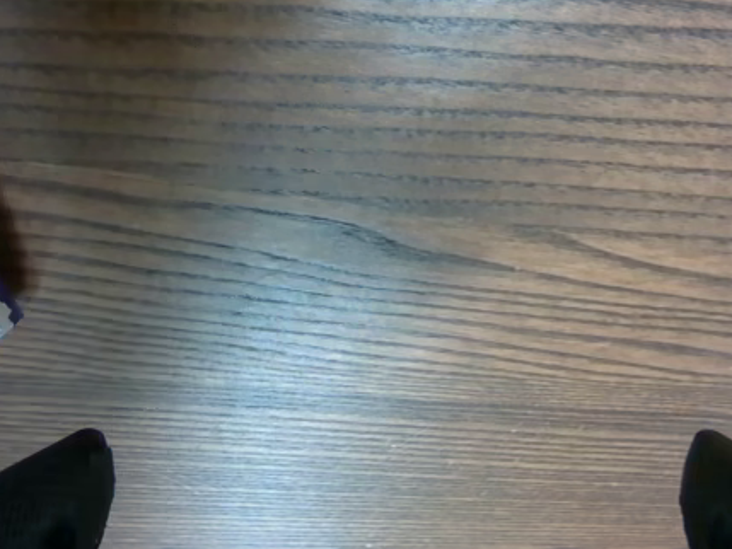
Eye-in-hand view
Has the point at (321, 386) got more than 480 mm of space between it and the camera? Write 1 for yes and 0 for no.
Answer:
0
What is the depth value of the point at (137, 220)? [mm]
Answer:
It's roughly 156 mm from the lens.
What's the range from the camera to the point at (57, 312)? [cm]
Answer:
I'd estimate 16.9 cm.
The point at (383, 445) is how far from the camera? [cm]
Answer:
Close to 21.4 cm.
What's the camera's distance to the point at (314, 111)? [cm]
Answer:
Close to 14.4 cm.
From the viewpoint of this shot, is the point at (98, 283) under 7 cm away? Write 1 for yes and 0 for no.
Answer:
0
